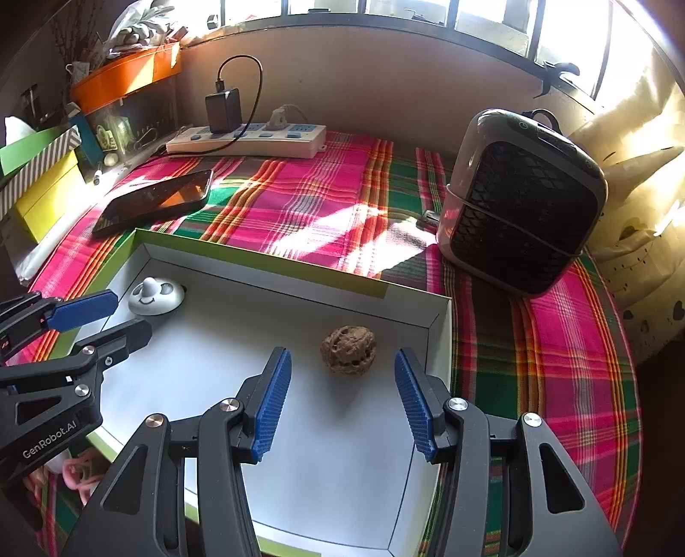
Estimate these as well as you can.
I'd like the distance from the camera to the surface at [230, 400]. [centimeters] The surface at [230, 400] sits about 7.7 cm away.
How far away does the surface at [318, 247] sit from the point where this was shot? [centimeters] About 20.7 cm.
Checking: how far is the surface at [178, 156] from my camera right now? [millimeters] Its depth is about 321 mm.
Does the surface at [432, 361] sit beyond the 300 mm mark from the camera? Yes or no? no
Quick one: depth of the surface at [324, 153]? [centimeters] 32.2 cm from the camera.
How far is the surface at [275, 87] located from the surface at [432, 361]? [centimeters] approx 48.8 cm
